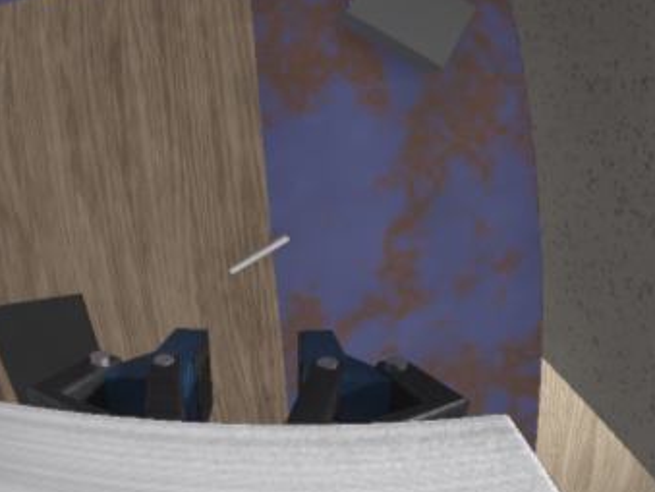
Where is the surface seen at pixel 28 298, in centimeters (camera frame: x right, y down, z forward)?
(-23.8, 4.4, 34.3)

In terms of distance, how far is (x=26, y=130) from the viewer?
0.308 metres

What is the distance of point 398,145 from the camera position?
339 mm

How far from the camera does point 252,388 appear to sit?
1.242 feet

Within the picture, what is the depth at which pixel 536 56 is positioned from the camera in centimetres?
80.7

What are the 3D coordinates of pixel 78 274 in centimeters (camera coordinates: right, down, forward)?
(-18.8, 2.3, 34.1)

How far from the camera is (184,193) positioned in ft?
1.090

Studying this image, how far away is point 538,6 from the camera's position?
74.4 cm

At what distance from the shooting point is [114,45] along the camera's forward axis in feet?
0.981

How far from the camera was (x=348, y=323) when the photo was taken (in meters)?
0.372

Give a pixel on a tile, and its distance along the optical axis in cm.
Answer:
(41, 338), 34.9 cm

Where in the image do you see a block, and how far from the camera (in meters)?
[406,14], 0.273 meters
